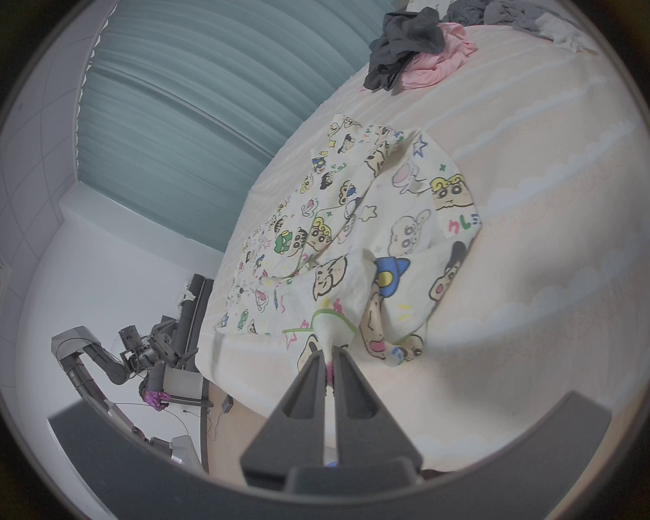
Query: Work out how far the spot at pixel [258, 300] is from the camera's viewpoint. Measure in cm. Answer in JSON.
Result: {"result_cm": 30.4}
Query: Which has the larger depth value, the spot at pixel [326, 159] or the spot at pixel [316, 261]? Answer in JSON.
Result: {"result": "spot at pixel [326, 159]"}
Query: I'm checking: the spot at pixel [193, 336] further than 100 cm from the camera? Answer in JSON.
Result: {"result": true}
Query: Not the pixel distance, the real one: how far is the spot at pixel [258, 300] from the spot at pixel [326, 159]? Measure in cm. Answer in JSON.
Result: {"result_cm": 31.7}
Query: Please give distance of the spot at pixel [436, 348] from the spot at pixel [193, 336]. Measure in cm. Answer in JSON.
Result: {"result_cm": 230.6}
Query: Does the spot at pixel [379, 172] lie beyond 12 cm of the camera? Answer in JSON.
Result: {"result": true}
